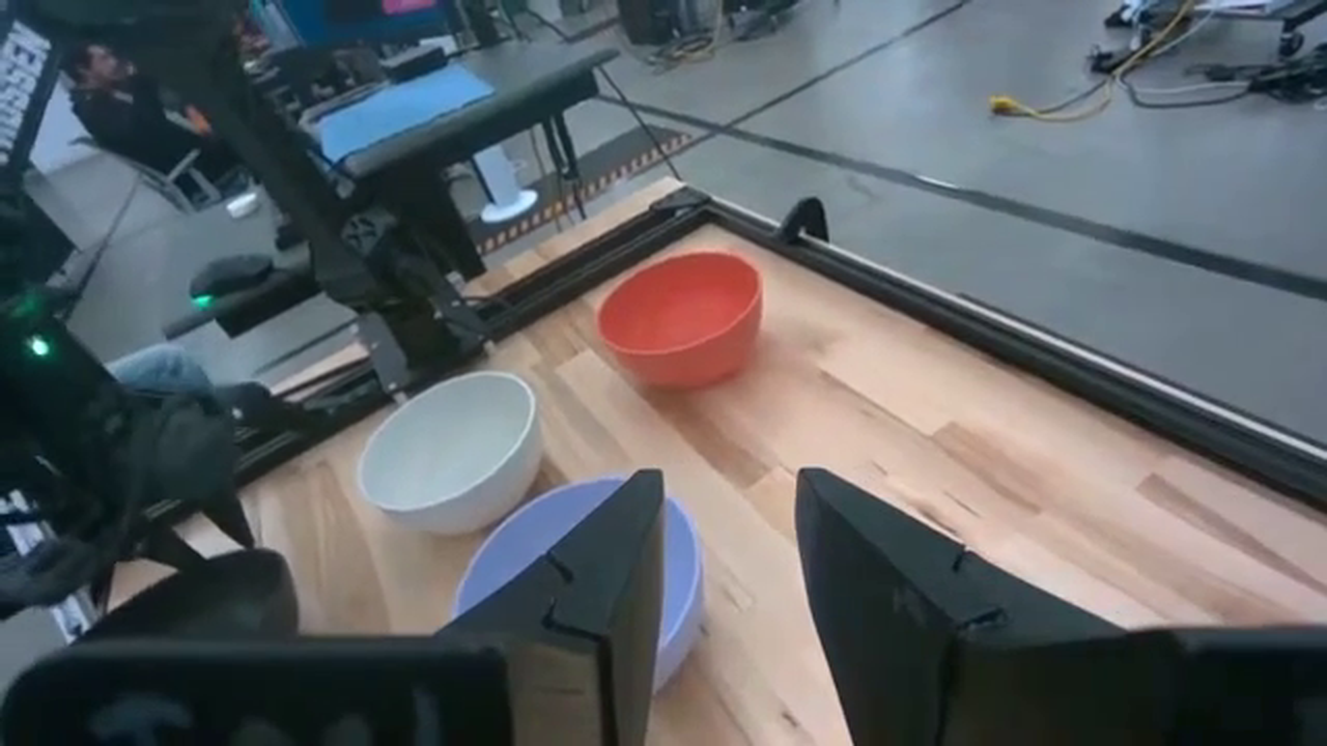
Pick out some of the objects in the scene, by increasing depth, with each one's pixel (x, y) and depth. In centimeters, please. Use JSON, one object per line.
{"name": "white bowl", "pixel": [463, 452], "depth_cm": 59.3}
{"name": "red bowl", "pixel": [691, 320], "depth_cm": 65.7}
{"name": "black computer mouse", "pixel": [218, 278], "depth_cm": 96.0}
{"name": "yellow cable", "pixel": [1000, 104], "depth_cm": 276.1}

